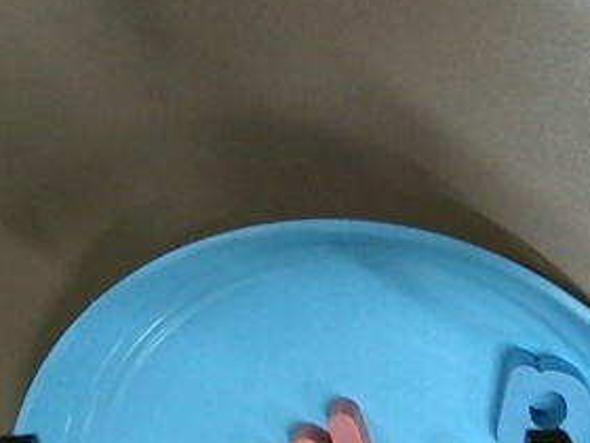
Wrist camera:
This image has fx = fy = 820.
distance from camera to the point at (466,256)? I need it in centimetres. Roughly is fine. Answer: 20
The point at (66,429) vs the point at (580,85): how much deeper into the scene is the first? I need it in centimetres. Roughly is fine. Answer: 4
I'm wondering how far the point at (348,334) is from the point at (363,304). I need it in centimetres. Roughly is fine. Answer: 1
